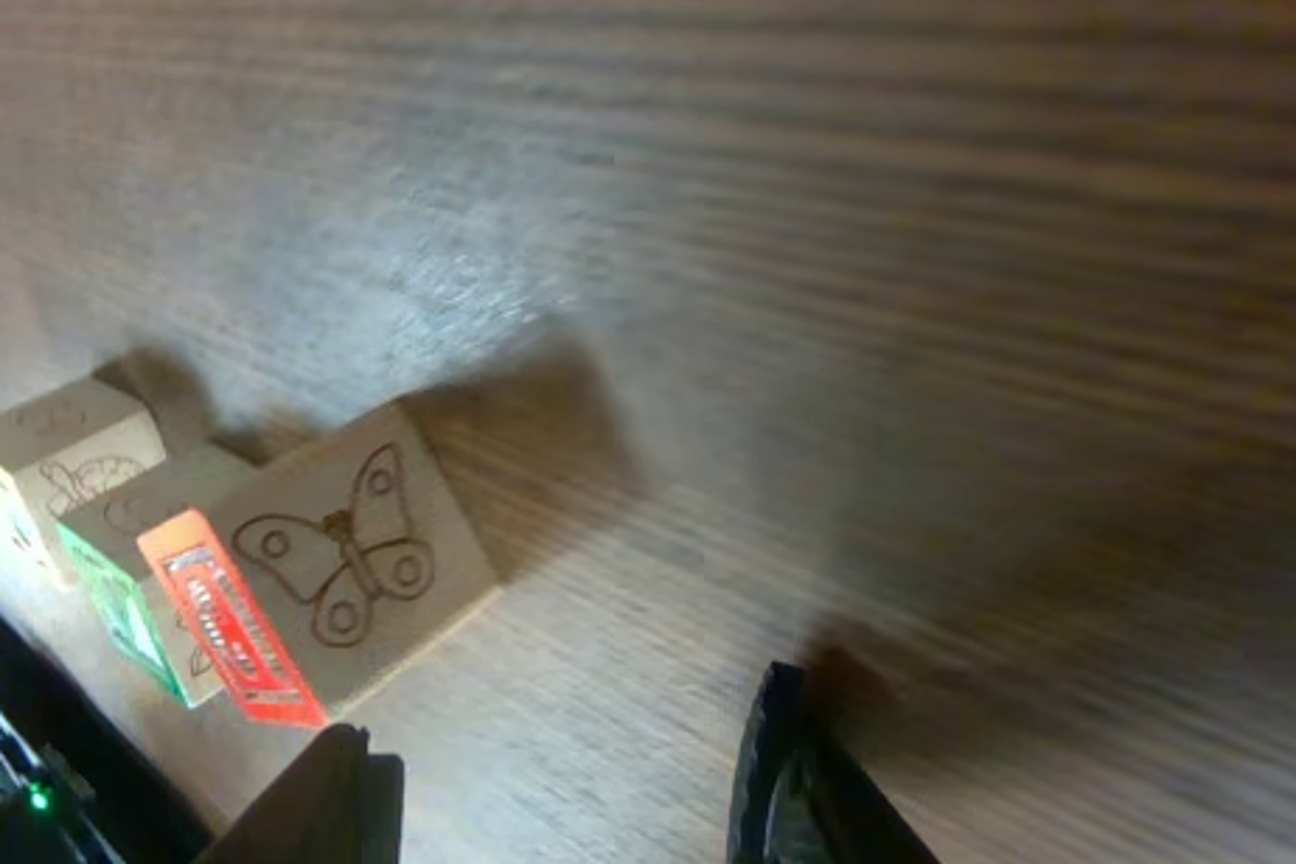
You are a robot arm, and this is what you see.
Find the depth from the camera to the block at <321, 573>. About 4.4 inches.
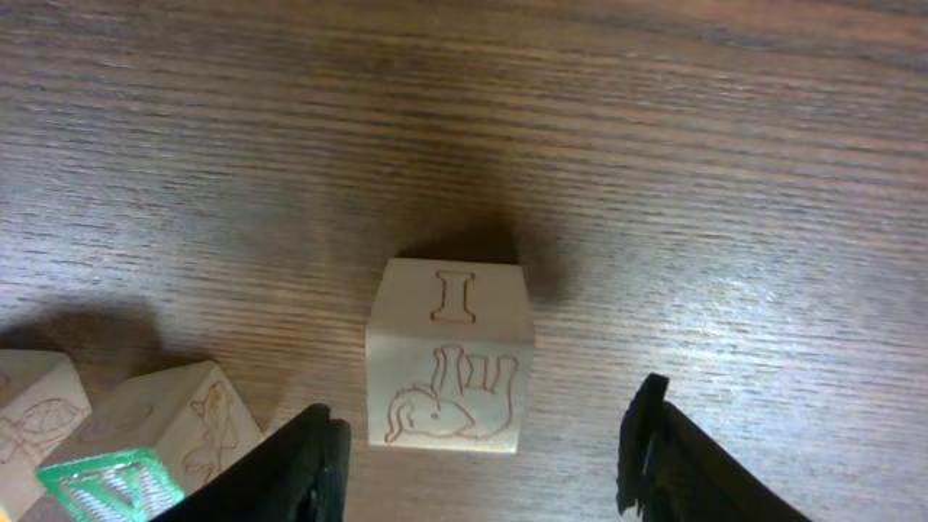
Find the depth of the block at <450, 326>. About 3.6 inches.
